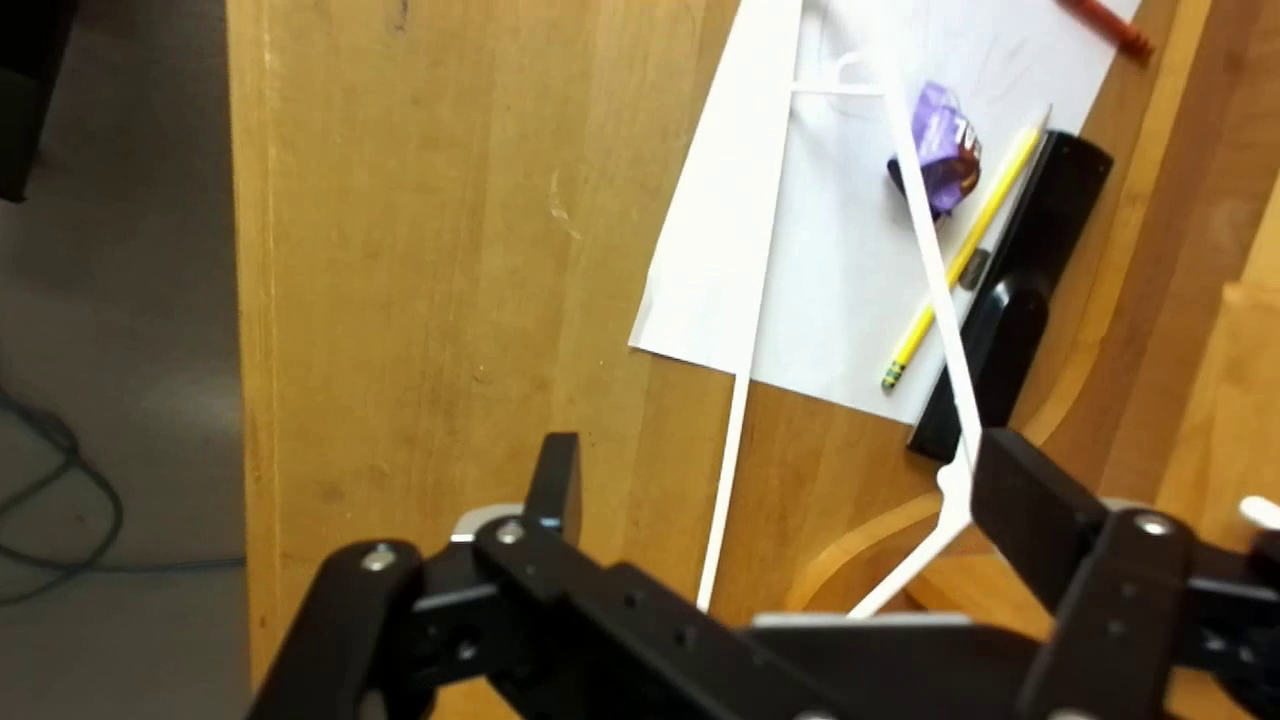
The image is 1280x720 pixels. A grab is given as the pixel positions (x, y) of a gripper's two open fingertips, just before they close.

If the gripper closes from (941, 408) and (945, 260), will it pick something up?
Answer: No

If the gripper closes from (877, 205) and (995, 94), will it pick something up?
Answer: No

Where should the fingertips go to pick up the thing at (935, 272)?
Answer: [[905, 343], [948, 248]]

